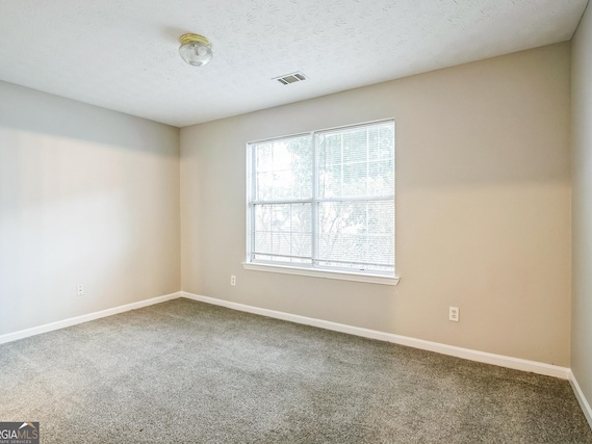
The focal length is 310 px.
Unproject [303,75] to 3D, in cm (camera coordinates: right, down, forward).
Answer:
(7, -133, 283)

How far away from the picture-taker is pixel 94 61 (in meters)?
2.64

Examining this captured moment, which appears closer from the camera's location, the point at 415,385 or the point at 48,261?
the point at 415,385

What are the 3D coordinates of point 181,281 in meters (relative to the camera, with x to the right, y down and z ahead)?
(-1.68, 0.87, 4.66)

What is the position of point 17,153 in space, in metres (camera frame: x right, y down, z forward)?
(-2.70, -0.67, 3.13)

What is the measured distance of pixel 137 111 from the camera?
12.8 ft

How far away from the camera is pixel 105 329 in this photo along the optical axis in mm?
3380

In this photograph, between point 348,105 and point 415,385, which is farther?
point 348,105

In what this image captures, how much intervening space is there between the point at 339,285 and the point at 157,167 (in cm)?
295

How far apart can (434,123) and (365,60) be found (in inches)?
31.2

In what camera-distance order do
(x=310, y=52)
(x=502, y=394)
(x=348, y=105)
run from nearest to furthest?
1. (x=502, y=394)
2. (x=310, y=52)
3. (x=348, y=105)

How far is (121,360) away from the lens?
8.67 ft

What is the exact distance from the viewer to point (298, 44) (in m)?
2.32

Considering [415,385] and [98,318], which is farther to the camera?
[98,318]

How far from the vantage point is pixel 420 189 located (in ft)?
9.04

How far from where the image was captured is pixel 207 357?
2.69 metres

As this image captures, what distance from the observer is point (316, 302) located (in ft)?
11.1

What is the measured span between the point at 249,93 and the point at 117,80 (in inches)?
48.2

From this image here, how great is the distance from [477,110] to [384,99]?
81 centimetres

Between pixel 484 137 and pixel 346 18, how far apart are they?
1.42m

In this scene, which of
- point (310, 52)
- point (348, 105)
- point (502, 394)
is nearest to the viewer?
point (502, 394)

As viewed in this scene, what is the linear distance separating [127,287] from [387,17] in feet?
13.2

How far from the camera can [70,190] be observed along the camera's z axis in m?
3.51
